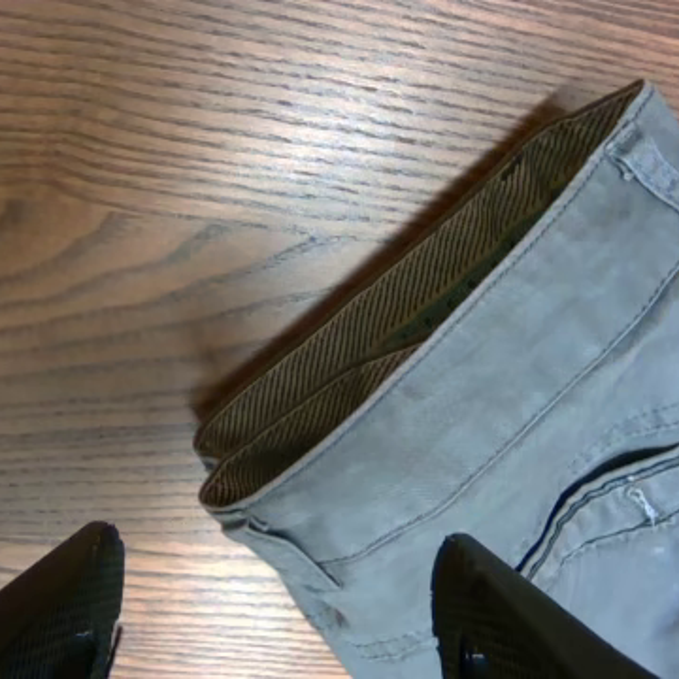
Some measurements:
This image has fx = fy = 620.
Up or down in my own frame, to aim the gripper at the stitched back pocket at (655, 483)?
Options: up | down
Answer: down
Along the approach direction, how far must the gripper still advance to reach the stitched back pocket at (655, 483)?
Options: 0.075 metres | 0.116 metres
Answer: 0.116 metres
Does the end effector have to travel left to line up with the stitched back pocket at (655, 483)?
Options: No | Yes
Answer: No
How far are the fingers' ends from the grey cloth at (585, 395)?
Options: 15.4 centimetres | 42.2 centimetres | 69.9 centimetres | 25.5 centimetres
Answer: 15.4 centimetres
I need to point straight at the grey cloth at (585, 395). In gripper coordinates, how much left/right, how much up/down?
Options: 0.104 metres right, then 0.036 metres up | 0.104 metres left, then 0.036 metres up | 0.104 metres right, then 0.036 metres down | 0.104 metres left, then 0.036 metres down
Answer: 0.104 metres right, then 0.036 metres down
